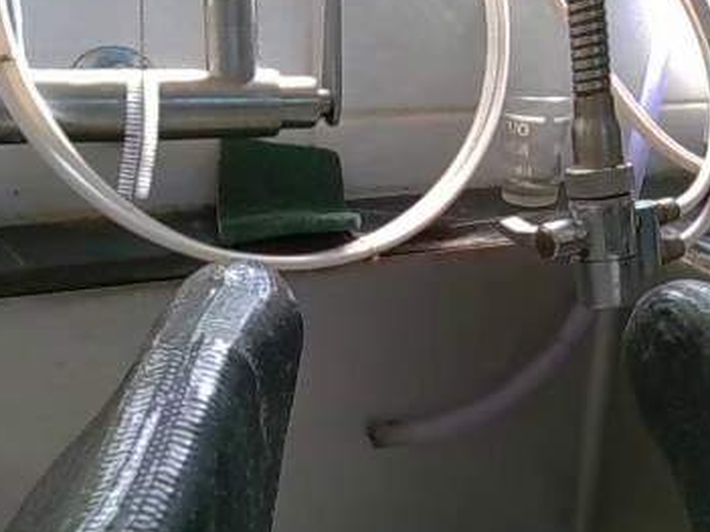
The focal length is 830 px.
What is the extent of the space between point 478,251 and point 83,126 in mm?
191

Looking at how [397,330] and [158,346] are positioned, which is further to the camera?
[397,330]

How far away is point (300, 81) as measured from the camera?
37.7 centimetres

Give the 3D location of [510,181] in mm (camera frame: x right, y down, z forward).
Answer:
(88, -48, 450)

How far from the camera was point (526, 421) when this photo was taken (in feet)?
1.52

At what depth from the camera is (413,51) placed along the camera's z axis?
433mm

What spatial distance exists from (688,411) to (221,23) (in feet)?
1.02

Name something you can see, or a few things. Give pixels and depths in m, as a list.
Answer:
- coiled faucet (227, 81): 0.362 m

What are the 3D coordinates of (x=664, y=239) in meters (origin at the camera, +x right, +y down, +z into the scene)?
(0.123, -0.010, 0.314)

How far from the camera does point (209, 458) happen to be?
6.5 cm

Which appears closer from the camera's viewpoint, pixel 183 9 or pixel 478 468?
pixel 183 9

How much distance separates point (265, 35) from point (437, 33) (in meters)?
0.10

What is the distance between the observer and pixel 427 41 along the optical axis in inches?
17.10

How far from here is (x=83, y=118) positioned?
13.56 inches

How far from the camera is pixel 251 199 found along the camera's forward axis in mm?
402

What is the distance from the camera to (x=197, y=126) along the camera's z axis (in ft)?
1.20

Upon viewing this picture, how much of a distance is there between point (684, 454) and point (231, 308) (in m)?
0.05

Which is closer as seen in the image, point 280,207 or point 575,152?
point 575,152
